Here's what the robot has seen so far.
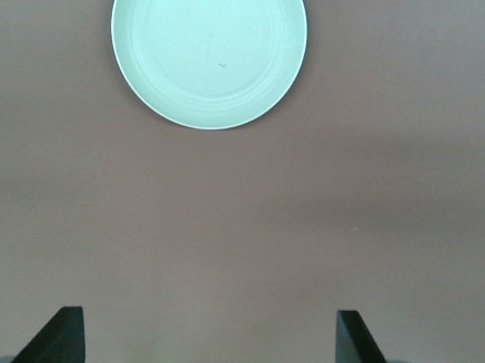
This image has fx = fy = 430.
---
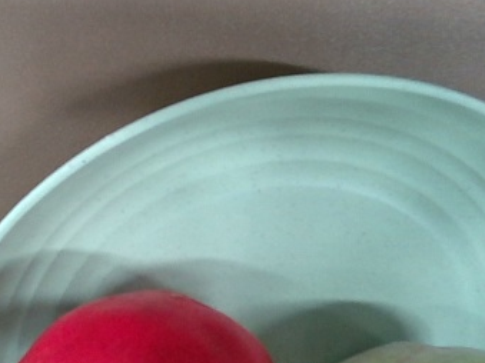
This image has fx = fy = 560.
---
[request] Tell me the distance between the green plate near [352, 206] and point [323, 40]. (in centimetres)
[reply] 5.3 cm
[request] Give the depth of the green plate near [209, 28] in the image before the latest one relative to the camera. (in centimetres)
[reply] 50.6 cm
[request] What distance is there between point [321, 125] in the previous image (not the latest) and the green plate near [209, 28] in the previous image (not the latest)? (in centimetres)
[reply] 18.7 cm
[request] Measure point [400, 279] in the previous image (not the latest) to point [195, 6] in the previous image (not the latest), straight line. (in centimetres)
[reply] 47.4 cm
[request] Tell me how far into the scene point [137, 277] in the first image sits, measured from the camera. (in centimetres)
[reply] 62.3 cm
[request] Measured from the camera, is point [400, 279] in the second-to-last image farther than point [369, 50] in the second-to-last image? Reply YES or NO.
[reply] YES
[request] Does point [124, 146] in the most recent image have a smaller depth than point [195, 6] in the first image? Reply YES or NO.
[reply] YES
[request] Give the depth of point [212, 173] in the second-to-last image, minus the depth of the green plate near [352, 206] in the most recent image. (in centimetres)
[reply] 39.2 cm
